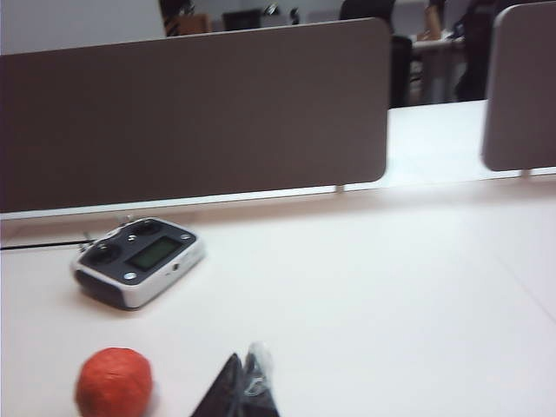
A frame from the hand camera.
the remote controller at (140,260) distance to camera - 60.9 cm
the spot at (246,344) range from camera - 49.6 cm
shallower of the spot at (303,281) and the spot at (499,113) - the spot at (303,281)
